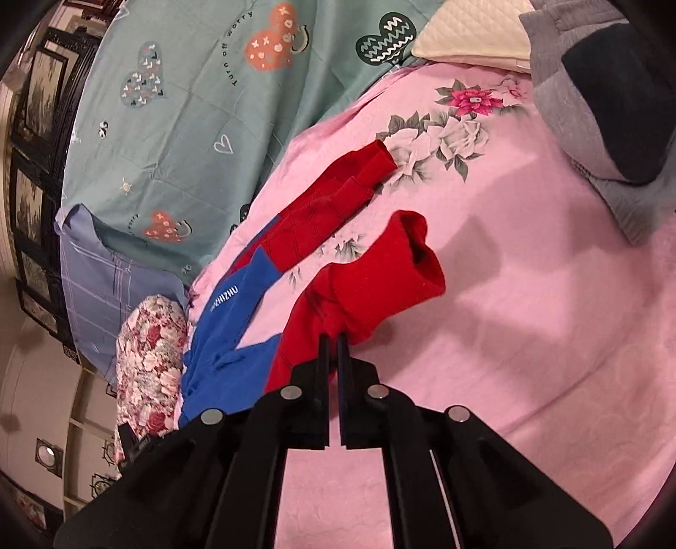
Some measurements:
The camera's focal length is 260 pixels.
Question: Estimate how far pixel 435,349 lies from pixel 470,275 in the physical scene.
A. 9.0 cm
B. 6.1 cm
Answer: B

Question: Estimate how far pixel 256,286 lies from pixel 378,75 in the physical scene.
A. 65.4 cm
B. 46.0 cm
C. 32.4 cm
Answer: B

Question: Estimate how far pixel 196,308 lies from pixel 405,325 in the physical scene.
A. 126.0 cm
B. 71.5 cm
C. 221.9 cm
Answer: B

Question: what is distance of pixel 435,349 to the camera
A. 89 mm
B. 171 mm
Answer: B

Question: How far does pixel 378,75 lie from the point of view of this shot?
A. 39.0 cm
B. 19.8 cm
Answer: A

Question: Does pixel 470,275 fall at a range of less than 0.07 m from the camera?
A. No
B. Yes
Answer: A

